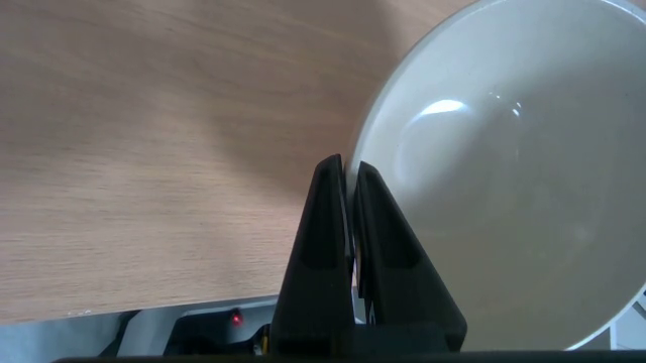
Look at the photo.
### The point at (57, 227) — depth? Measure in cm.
The point at (57, 227) sits about 15.0 cm away.

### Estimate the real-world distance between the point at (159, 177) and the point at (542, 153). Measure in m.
Around 0.203 m, point to point.

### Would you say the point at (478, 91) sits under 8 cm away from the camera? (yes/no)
no

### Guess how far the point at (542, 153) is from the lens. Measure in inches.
That's 6.8 in.

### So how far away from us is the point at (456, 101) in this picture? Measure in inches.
6.5 in, roughly.

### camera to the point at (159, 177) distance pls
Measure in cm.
Roughly 17.3 cm from the viewpoint.

